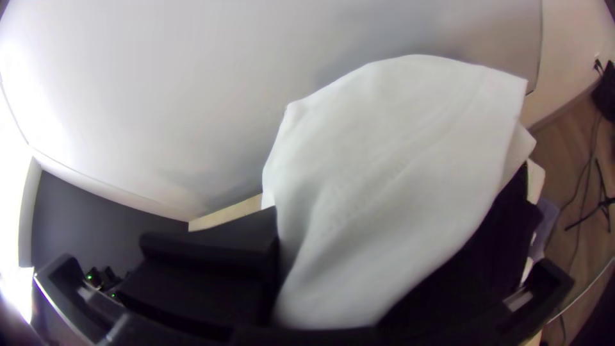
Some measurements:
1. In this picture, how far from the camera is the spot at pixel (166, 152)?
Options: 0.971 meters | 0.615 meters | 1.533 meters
0.615 meters
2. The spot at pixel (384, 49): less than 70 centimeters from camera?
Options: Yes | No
Yes
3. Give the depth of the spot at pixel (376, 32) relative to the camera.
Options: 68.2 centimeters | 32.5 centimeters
32.5 centimeters
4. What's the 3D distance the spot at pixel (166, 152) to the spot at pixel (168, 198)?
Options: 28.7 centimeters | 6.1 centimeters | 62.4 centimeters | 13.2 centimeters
62.4 centimeters
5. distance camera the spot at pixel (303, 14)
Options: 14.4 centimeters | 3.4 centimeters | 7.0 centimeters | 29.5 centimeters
29.5 centimeters
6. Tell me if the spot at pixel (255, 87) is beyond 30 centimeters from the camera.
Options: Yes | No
Yes
